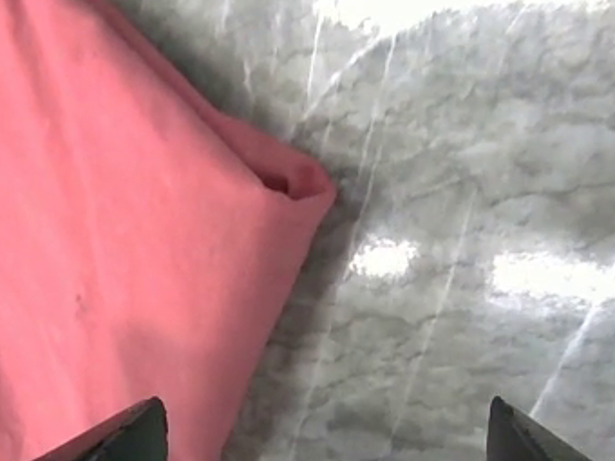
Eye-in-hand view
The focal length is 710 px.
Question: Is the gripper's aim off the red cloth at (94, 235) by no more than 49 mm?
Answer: no

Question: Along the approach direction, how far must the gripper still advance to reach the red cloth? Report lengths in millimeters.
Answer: roughly 110 mm

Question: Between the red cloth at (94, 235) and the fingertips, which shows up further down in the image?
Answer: the fingertips

